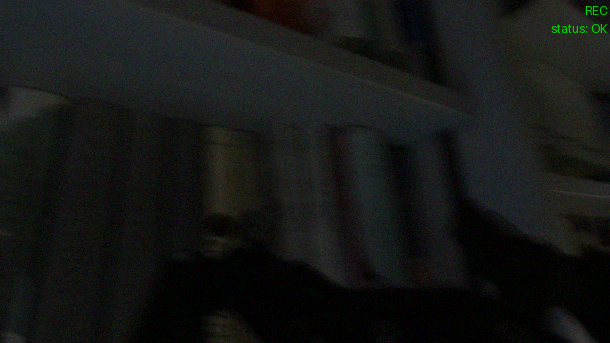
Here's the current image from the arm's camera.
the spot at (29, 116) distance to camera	25.1 cm
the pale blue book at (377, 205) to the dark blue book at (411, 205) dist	8.1 cm
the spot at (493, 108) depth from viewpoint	32.8 cm
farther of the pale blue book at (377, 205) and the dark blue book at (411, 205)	The dark blue book
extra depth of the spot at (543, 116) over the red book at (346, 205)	43.4 cm
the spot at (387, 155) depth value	39.2 cm
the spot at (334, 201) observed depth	32.2 cm
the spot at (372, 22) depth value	39.3 cm
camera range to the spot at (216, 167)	32.2 cm
